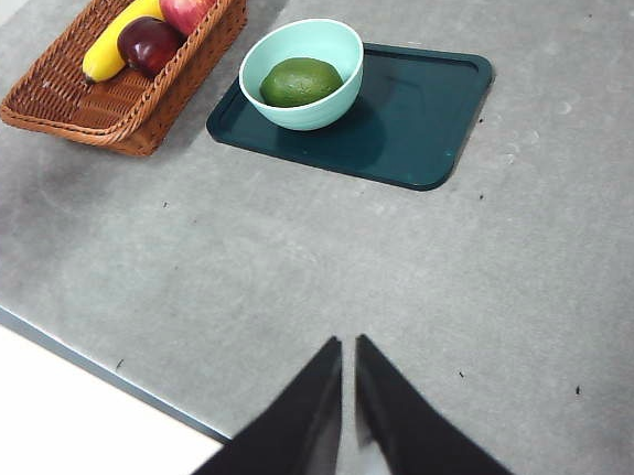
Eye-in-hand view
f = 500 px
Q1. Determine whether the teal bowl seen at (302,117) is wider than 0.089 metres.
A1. yes

